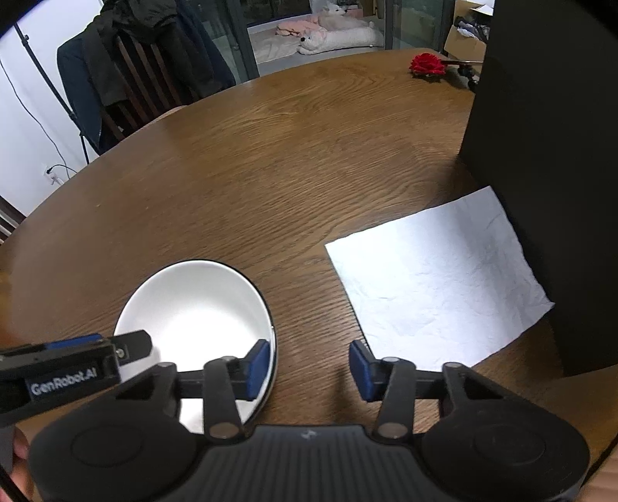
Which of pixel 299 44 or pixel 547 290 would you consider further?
pixel 299 44

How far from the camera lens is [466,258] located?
8.13 inches

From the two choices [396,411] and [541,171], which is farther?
[541,171]

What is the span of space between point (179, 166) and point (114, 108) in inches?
32.23

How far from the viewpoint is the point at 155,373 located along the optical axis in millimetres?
79

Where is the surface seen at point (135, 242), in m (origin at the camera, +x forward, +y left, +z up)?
(0.256, 0.183, 0.036)

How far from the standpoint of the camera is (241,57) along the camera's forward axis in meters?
1.348

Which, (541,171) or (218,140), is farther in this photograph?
(218,140)

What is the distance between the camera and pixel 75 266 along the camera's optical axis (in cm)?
25.8

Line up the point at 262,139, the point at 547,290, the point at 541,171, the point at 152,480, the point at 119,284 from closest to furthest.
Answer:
1. the point at 152,480
2. the point at 541,171
3. the point at 547,290
4. the point at 119,284
5. the point at 262,139

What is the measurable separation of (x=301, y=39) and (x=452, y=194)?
2.428 m

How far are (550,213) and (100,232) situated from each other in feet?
1.465

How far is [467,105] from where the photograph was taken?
0.969 feet

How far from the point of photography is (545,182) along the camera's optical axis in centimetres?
14.8

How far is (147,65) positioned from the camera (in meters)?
0.650

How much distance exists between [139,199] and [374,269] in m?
0.272

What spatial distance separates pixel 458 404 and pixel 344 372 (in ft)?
0.426

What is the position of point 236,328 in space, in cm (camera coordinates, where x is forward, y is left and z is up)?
(17.0, 4.6, -3.1)

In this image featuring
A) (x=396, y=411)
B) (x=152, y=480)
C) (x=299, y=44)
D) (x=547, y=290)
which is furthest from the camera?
(x=299, y=44)

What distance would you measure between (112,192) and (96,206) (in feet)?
0.096

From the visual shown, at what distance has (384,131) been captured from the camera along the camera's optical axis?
10.98 inches

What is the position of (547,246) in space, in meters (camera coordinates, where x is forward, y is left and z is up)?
(0.166, -0.184, 0.024)

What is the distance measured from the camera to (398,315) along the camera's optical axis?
0.197m
